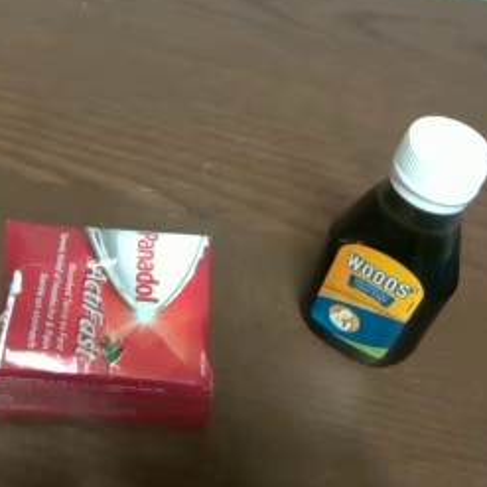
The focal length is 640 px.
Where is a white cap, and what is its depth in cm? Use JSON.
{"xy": [442, 162], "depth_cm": 21.4}
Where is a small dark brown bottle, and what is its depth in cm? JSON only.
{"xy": [381, 290], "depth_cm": 24.8}
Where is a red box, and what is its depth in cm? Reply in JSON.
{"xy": [101, 338], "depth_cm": 23.3}
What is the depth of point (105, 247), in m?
0.263
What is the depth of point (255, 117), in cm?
40.1
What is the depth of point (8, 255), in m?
0.254
